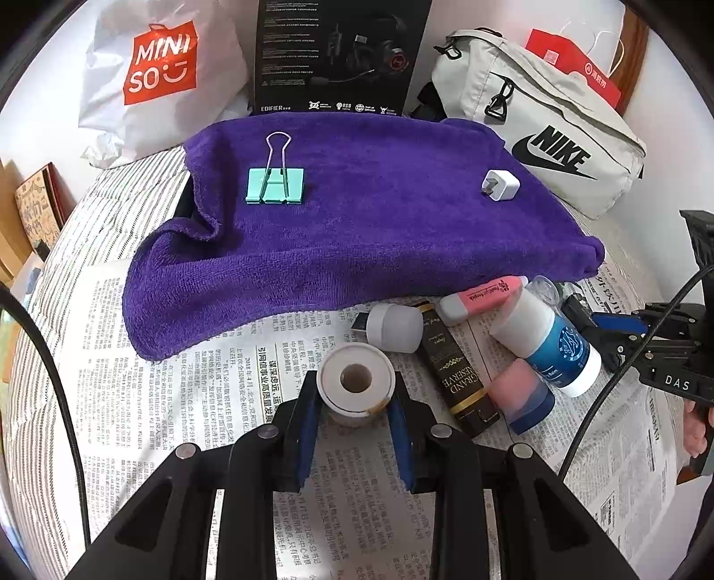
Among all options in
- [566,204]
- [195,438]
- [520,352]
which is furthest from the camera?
[566,204]

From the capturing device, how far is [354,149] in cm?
24.4

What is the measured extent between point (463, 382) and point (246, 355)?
0.359ft

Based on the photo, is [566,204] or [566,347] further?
[566,204]

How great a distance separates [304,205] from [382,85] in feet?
0.839

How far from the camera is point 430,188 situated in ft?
0.736

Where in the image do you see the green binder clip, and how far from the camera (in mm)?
(276, 185), 178 mm

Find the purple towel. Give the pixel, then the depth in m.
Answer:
(357, 232), 0.178 m

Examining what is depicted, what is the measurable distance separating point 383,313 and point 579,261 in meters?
0.193

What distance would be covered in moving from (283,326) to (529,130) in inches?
14.85

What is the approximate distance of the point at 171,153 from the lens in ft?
0.762

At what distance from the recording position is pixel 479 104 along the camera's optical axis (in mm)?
254

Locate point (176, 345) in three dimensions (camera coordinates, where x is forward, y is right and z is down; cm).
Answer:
(12.1, -9.2, 1.9)

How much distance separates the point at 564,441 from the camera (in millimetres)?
117

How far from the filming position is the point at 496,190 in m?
0.226

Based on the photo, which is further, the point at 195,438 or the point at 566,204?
the point at 566,204

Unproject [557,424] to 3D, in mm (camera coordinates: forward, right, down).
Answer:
(124, 127, 71)

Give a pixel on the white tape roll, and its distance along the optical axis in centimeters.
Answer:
(356, 382), 10.9 centimeters

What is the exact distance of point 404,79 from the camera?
0.270 m

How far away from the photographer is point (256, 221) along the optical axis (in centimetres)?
17.3
